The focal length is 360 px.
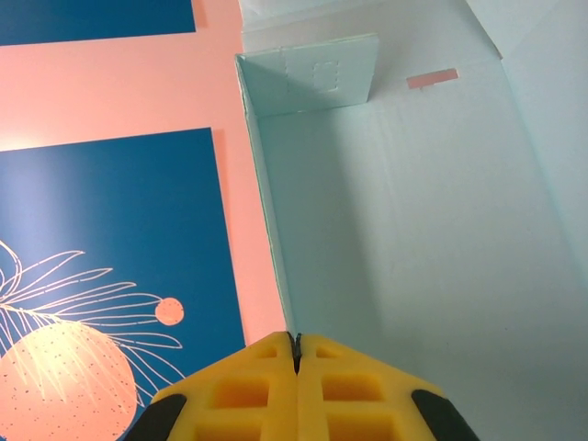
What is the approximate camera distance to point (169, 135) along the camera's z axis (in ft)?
1.510

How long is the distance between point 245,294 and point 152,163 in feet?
0.681

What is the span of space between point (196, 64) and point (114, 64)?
3.93 inches

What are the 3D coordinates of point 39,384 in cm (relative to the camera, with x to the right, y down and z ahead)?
(-31.4, 20.3, 44.1)

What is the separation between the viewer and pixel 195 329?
0.469 m

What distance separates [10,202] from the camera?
17.01 inches

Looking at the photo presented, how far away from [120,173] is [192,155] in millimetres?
91

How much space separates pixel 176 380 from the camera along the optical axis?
1.529ft

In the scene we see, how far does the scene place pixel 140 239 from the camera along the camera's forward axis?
45.8cm

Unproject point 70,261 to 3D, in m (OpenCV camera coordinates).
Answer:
(-0.279, 0.051, 0.445)

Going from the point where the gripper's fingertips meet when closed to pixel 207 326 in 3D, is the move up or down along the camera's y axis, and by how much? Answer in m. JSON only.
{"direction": "down", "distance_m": 0.104}

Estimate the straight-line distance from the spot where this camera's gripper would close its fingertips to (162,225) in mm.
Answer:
406

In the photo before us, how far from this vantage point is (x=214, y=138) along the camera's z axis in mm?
469

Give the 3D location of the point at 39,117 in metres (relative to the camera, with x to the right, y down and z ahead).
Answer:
(-0.310, -0.125, 0.435)

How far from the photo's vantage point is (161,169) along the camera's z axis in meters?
0.460

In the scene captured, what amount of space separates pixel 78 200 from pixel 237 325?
0.255m

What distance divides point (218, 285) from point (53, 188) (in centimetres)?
23.4

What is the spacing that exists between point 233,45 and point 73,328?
0.413 metres

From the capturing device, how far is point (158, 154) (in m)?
0.459

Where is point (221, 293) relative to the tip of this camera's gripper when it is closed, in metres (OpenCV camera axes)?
(-0.097, 0.062, 0.380)

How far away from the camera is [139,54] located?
1.482 feet
